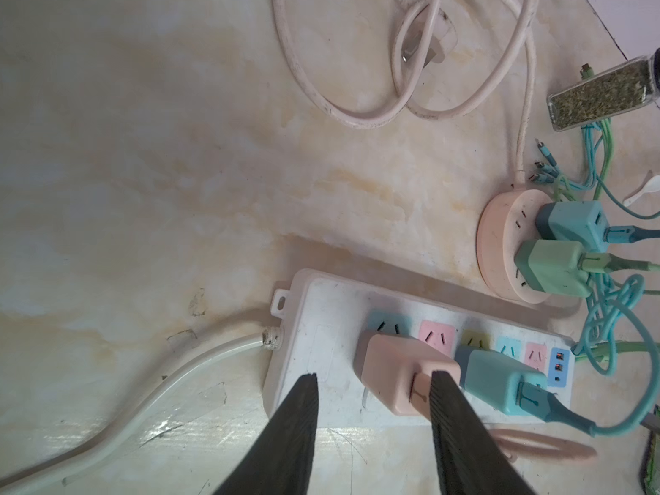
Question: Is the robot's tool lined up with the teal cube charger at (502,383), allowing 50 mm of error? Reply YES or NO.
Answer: NO

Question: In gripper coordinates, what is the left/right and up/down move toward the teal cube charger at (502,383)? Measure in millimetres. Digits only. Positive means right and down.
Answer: (82, 72)

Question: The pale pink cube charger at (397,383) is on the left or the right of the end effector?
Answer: right

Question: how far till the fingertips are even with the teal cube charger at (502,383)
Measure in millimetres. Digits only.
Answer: 55

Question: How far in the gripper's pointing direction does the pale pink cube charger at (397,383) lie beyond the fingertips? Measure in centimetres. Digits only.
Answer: 2.7

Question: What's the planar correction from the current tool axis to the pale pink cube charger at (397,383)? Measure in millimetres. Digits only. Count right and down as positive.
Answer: (13, 32)

